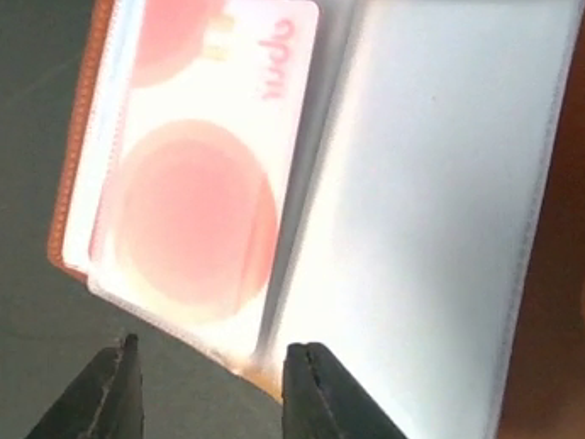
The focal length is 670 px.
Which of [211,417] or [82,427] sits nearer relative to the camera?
[82,427]

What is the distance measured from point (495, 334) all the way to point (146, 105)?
0.107 metres

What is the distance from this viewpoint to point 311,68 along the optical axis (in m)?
0.153

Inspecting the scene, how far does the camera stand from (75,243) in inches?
7.68

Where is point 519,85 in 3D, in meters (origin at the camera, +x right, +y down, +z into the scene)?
(0.037, -0.022, 0.112)

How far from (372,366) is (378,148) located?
1.76 inches

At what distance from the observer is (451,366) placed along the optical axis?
12.3cm

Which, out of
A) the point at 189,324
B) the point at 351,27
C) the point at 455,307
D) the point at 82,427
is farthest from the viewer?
the point at 189,324

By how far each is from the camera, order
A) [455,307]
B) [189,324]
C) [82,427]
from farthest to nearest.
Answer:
[189,324]
[455,307]
[82,427]

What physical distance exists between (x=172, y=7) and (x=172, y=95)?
2.4cm

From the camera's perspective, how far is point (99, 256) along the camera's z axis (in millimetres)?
188

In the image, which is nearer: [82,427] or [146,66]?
[82,427]

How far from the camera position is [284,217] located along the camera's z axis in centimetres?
15.7

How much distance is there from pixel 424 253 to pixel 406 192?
0.043ft

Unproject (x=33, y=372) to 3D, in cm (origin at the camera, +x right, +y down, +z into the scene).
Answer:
(-8.7, 5.2, 21.9)

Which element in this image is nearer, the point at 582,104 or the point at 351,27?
the point at 582,104

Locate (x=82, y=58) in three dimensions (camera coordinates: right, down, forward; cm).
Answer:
(-6.7, -5.2, 20.3)

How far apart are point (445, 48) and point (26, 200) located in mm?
153

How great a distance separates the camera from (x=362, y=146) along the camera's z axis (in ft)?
0.477

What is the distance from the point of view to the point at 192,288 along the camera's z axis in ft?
0.561

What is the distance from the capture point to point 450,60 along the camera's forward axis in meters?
0.128

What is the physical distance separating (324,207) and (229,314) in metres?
0.037

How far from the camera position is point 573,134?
0.127 metres
